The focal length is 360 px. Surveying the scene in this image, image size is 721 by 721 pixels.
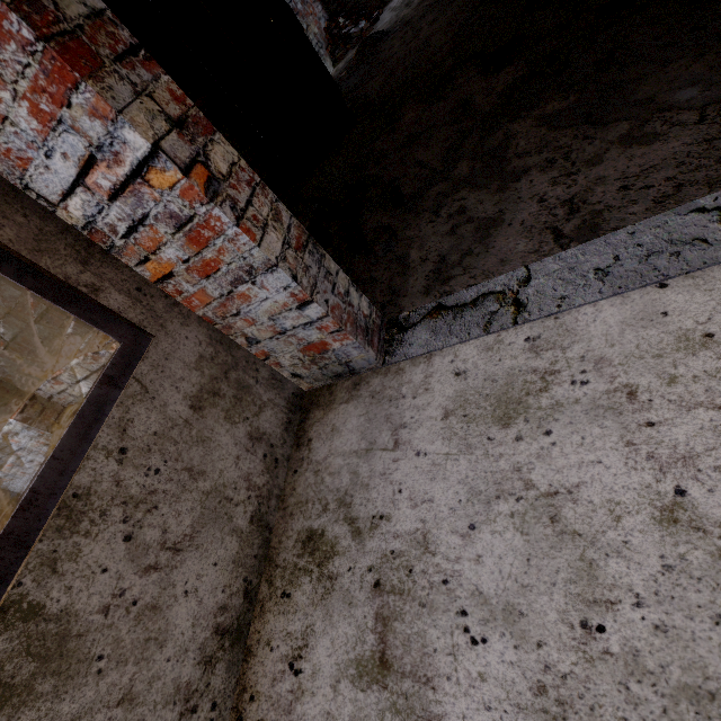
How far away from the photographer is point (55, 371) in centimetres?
215

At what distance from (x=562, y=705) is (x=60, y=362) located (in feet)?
8.55

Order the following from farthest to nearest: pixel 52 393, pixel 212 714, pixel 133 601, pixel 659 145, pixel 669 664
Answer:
pixel 52 393, pixel 659 145, pixel 212 714, pixel 133 601, pixel 669 664

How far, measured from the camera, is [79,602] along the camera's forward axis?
101cm

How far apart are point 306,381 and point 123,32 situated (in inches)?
56.3

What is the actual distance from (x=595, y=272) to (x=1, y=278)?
1.97m

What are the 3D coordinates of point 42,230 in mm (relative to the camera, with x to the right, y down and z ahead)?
(-1041, -426, 1180)

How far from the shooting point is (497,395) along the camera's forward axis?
4.26 feet

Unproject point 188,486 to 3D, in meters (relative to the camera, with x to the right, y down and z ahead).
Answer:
(-0.64, 0.47, 1.34)

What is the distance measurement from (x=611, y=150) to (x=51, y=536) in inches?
98.7

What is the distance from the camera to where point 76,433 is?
1124mm

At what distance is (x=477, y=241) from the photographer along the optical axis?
5.94ft

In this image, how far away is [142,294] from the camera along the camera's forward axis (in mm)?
1396

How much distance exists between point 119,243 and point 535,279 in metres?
1.59

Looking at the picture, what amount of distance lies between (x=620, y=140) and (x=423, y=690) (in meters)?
2.20

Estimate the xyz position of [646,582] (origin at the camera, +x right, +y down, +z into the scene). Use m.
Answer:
(0.65, 0.51, 0.83)

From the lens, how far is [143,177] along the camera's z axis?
1.08m

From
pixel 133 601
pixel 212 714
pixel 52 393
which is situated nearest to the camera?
pixel 133 601

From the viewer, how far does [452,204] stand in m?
2.13

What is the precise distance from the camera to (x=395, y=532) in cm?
125

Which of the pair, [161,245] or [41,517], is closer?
[41,517]

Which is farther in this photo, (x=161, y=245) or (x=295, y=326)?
(x=295, y=326)

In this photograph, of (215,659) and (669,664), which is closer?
(669,664)
